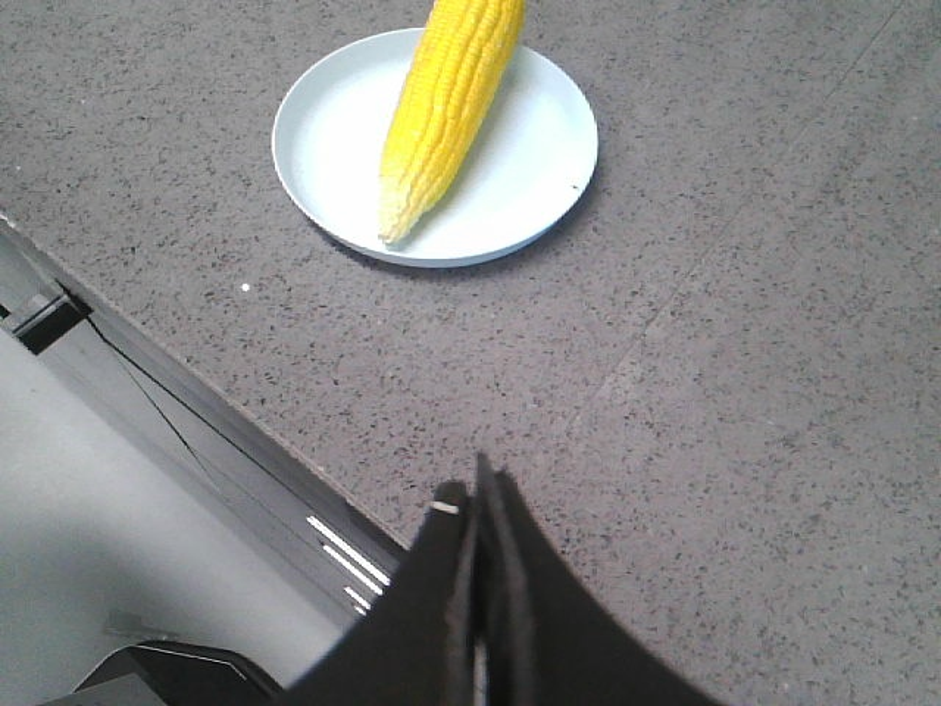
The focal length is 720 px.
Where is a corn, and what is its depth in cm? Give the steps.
Pixel: (468, 40)
Edges: (399, 99), (477, 130)
Span in pixels = √((477 − 399)² + (130 − 99)²) = 84 px
Real span ≈ 4.5 cm
Depth = focal length × real span ÷ span in pixels = 720 × 4.5 ÷ 84 = 38.6 cm
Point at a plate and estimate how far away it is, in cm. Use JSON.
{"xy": [531, 161], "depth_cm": 42.4}
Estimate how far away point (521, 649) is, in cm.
6.9
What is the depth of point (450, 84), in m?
0.388
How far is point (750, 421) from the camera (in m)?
0.345
